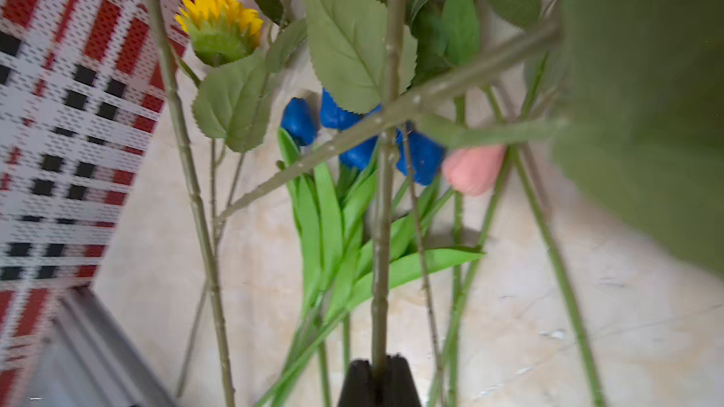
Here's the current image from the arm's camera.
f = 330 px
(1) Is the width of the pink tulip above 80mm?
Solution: no
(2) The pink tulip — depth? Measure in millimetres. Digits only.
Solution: 218
